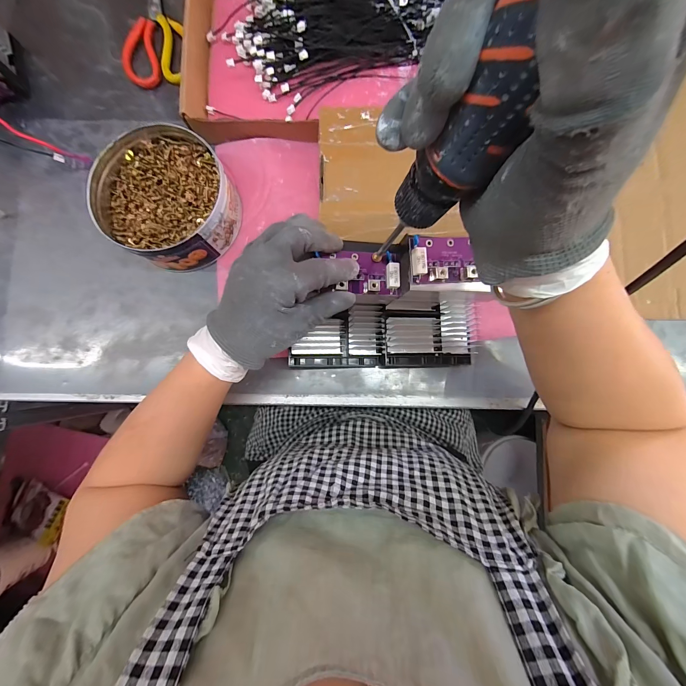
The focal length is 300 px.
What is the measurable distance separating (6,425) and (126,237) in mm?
308

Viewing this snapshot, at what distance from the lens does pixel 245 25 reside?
1.211ft

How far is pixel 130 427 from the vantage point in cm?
28.3

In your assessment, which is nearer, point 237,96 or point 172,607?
point 172,607

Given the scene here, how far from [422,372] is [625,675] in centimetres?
25.9

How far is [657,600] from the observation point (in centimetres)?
14.1

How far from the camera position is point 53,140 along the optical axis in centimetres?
39.6

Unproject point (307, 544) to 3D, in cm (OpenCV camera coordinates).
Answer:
(-2.3, 13.2, 19.5)

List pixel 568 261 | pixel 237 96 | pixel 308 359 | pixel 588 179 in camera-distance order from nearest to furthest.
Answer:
pixel 588 179, pixel 568 261, pixel 308 359, pixel 237 96

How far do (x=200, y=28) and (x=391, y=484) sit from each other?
1.897 ft

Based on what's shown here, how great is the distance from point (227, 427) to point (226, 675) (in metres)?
1.045

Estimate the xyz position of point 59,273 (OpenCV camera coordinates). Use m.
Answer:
(-0.354, -0.088, 0.372)

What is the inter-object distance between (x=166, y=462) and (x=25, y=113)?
0.514 m

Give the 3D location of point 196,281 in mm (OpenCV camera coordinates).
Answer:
(-185, -77, 374)

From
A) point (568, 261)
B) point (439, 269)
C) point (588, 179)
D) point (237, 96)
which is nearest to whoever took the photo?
point (588, 179)

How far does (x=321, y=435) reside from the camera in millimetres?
355

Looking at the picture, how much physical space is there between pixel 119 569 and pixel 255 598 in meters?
0.091

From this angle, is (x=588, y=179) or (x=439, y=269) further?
(x=439, y=269)

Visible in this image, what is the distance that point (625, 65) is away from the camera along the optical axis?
2.55 inches

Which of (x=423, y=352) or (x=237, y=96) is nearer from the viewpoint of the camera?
(x=423, y=352)

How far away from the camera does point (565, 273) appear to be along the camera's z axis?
14.5 cm

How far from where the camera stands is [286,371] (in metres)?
0.363

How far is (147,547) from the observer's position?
0.204 metres
